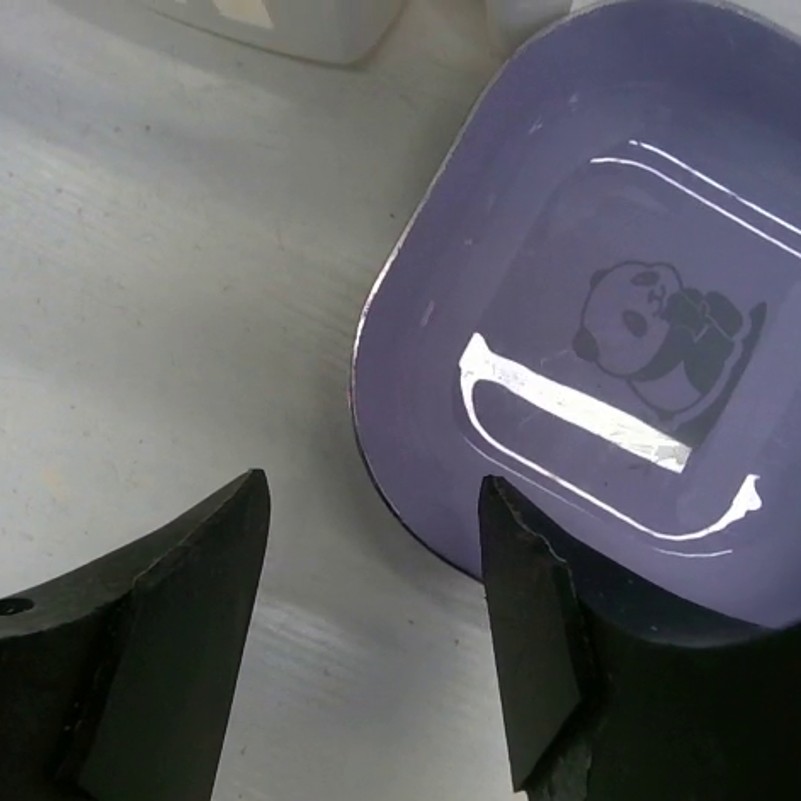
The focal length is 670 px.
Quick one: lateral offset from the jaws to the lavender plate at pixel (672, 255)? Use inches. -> For the lavender plate at pixel (672, 255): 3.2 in right.
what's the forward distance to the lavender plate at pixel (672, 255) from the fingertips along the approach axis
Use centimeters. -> About 7.1 cm.
